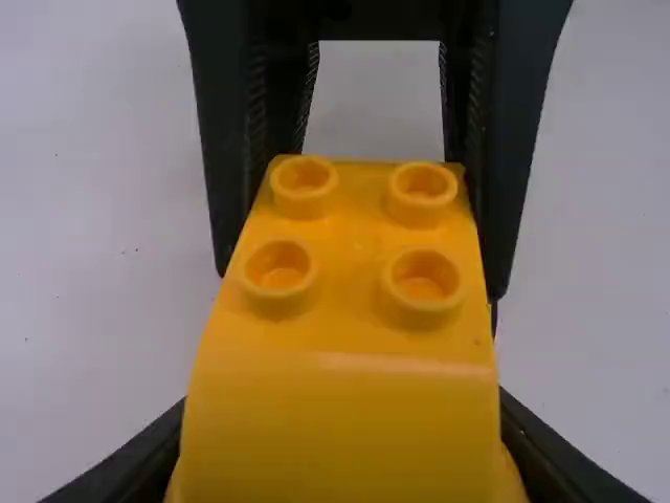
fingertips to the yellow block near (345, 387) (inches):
2
